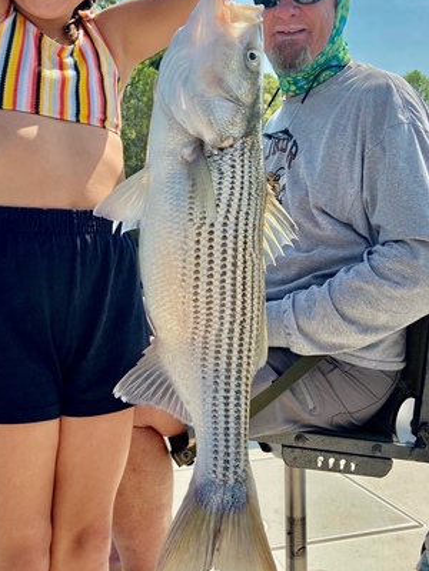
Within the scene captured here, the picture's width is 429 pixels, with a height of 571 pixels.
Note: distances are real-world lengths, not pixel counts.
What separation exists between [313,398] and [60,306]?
3.75ft

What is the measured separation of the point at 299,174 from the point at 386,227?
1.58 ft

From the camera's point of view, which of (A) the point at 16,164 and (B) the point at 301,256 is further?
(B) the point at 301,256

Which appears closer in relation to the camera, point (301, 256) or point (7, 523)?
point (7, 523)

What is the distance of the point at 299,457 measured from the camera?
228 centimetres

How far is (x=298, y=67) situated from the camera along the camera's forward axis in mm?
2864

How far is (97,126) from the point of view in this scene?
1872mm

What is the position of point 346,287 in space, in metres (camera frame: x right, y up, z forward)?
(0.48, -0.01, 2.26)

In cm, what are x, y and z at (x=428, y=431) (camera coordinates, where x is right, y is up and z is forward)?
(79, -54, 236)

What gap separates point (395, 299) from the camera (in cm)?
223

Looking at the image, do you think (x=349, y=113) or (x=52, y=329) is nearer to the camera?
(x=52, y=329)

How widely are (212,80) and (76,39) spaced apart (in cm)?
56

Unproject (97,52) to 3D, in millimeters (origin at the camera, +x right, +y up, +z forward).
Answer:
(-383, 767, 1962)

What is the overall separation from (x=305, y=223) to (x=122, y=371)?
112cm

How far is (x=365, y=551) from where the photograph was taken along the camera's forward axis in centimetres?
315

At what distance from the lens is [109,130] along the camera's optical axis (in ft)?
6.33

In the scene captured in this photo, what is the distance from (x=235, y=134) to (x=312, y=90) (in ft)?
3.99

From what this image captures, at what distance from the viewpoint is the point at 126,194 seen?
166 cm

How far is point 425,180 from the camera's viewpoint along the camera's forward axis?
2.25 meters

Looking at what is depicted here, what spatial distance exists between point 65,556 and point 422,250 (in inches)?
60.0

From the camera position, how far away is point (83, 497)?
180 centimetres
